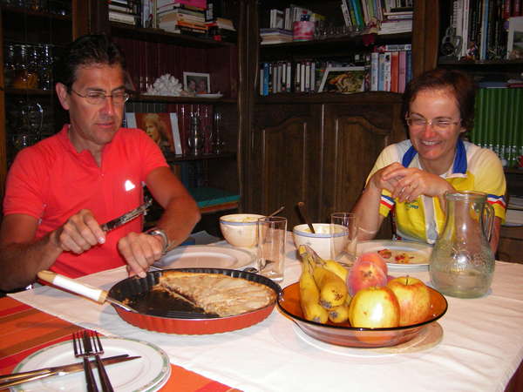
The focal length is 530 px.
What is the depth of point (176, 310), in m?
0.912
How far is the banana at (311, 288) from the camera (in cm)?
78.5
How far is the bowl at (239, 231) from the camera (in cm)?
139.9
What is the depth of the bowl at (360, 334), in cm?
81.8
